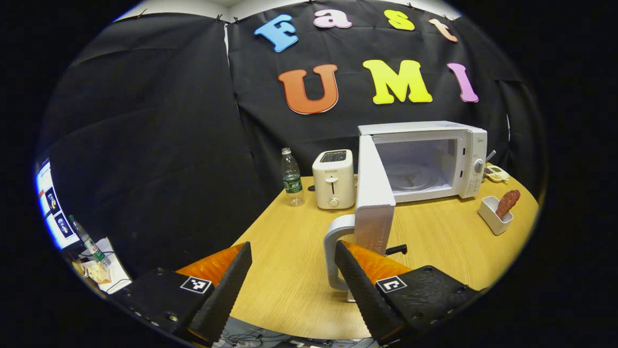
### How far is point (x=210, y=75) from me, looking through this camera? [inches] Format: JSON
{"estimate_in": 25.9}

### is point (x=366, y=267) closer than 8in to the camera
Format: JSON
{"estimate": true}

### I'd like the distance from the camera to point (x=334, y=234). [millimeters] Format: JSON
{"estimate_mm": 150}

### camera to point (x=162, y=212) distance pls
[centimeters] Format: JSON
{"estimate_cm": 56.1}

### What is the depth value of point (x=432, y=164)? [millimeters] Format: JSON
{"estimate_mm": 573}

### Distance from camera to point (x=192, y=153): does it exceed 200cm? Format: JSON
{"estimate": false}

